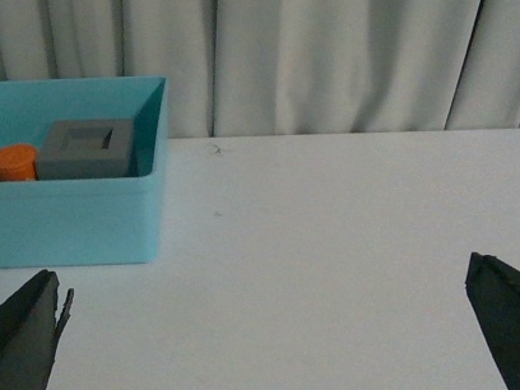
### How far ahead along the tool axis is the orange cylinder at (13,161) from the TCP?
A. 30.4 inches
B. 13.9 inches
B

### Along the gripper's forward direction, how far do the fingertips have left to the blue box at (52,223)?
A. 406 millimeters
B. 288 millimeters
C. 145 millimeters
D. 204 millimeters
B

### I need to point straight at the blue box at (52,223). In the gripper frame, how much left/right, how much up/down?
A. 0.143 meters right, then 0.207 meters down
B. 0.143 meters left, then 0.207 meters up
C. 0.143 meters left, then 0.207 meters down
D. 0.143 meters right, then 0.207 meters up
C

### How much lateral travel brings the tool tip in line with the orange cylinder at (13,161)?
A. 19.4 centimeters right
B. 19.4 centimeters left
B

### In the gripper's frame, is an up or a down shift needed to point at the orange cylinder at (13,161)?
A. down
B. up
A

